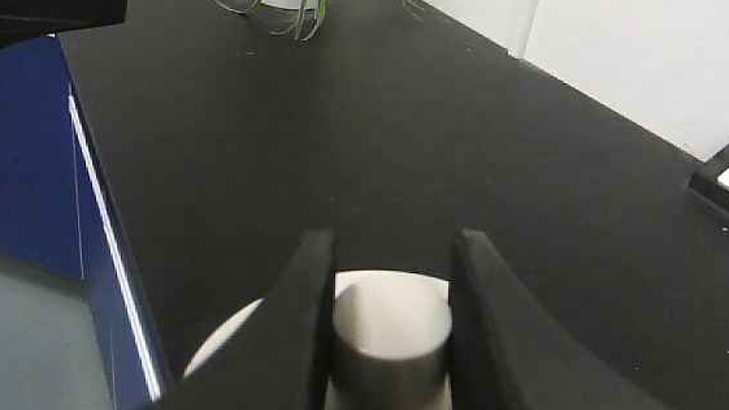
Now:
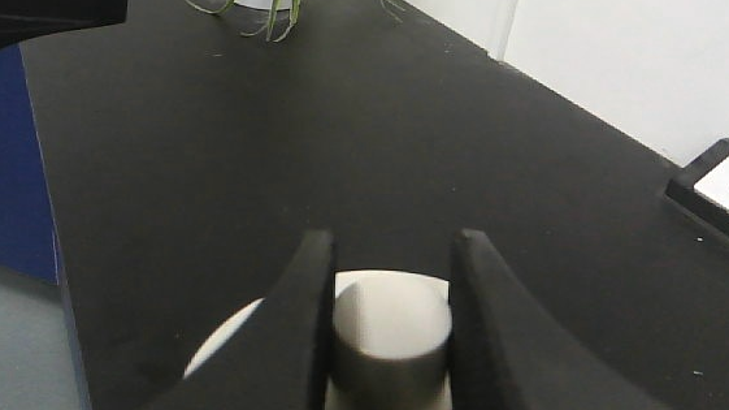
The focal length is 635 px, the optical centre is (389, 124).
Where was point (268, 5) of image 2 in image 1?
[295, 5]
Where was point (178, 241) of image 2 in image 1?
[230, 227]
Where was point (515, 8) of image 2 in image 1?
[535, 7]
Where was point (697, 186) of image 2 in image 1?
[720, 179]
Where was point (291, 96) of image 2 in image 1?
[323, 93]
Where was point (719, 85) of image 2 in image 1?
out of view
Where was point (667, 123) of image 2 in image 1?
[688, 118]
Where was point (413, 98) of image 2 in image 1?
[440, 94]
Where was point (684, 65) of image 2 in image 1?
[705, 62]
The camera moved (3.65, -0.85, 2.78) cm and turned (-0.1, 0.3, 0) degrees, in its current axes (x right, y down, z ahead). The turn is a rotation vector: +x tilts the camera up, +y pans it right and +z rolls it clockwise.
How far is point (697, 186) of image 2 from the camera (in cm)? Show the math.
Match in image 1: (720, 179)
Lens distortion: small
Without the rotation = (720, 179) rotated by (0.1, -0.3, 0) degrees = (716, 178)
Disparity in x = 716 − 697 = 19 px
Pixels from centre = 716 − 389 = 327 px
Depth = (focal length × move right − pixels from centre × move ahead) / disparity = (635 × 3.65 − 327 × 2.78) / 19 = (2317.75 − 909.06) / 19 = 1408.69 / 19 = 74.1 cm
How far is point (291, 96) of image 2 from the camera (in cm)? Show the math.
Match in image 1: (323, 93)
Lens distortion: small
Without the rotation = (323, 93) rotated by (0.1, -0.3, 0) degrees = (320, 92)
Disparity in x = 320 − 291 = 29 px
Pixels from centre = 320 − 389 = -69 px
Depth = (focal length × move right − pixels from centre × move ahead) / disparity = (635 × 3.65 − (-69) × 2.78) / 29 = (2317.75 − (-191.82)) / 29 = 2509.57 / 29 = 86.5 cm
